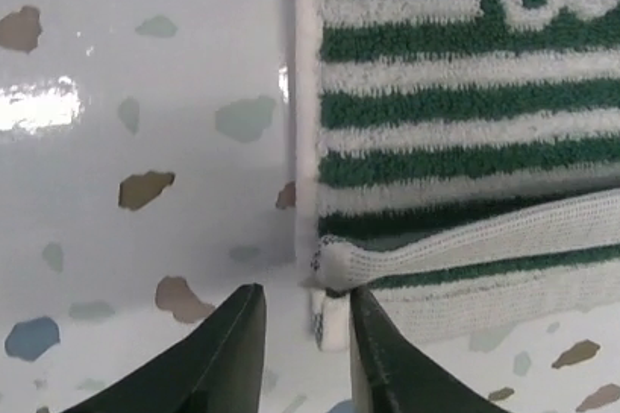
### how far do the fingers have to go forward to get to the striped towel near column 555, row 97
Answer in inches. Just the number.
1.6

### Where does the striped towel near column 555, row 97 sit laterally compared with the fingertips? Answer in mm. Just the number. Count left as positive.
-65

